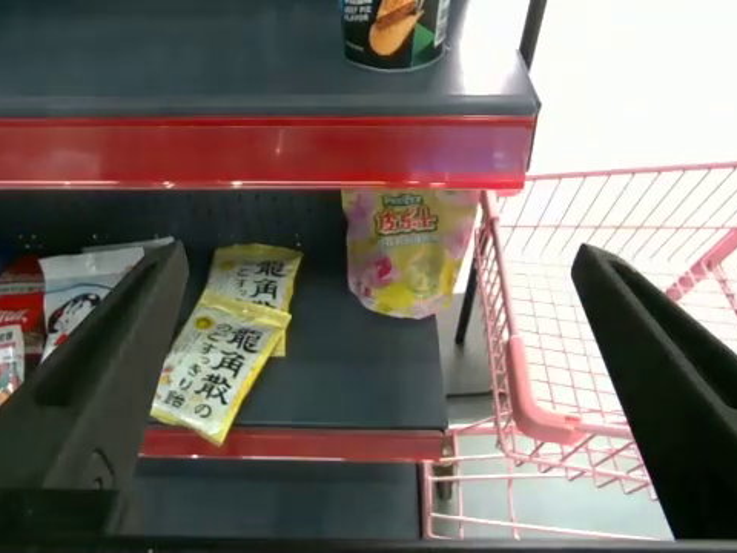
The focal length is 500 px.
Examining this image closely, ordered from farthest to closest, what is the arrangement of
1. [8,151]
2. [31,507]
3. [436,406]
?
[436,406] → [8,151] → [31,507]

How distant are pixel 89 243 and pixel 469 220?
1.897 feet

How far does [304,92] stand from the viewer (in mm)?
271

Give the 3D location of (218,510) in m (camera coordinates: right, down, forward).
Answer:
(-0.272, 0.425, 0.904)

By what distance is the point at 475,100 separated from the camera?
26.9 cm

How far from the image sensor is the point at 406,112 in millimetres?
270

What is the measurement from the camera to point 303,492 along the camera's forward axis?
0.924 m

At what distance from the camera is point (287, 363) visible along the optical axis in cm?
65.1

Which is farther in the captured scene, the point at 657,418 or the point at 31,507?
the point at 657,418

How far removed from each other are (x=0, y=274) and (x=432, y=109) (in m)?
0.757

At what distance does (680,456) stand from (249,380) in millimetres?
563

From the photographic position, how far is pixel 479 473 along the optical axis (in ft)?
3.277

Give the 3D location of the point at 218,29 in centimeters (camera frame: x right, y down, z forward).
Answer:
(-10.2, -16.7, 33.9)

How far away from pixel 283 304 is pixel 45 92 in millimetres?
443

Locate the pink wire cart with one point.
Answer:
(548, 331)

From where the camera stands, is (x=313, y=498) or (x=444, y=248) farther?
(x=313, y=498)

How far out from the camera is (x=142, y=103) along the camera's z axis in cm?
26.7

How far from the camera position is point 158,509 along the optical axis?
0.903 metres
